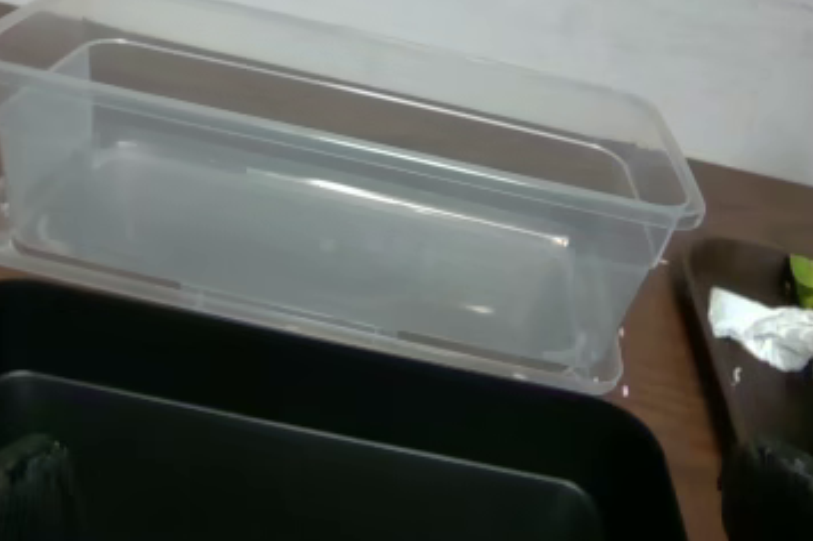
The end effector reaches the black tray at <325, 482> with its fingertips after moving 2.7 cm to the left, 14.2 cm down and 13.6 cm forward.
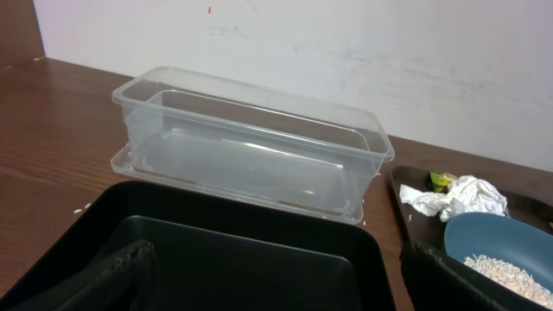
The end effector reaches the rice with its fingertips after moving 27.1 cm to the right, 19.4 cm down and 15.6 cm forward.
